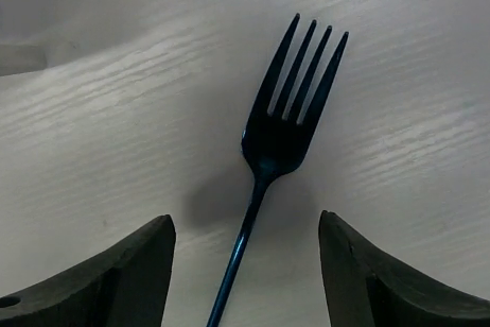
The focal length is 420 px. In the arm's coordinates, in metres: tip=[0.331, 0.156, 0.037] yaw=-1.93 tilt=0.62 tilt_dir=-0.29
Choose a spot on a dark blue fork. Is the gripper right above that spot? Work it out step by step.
Dark blue fork: pixel (276, 138)
Spot straight below the gripper: (249, 211)
Gap right in the image ≈ 0.011 m
Gap up in the image ≈ 0.029 m
Image right, in the arm's axes = (cos(yaw), sin(yaw)) = (cos(-1.93), sin(-1.93)) = (-0.352, -0.936)
Image up, in the arm's axes = (-sin(yaw), cos(yaw)) = (0.936, -0.352)
Move = gap right × image right + gap up × image up = 0.011 × (-0.352, -0.936) + 0.029 × (0.936, -0.352) = (0.023, -0.021) m
Goal = tip + move = (0.331, 0.156) + (0.023, -0.021) = (0.354, 0.135) m
Length of the move = √(0.023² + (-0.021)²) = 0.031 m
Lined up (within 0.02 m)? 0.031 ≥ 0.02, so no
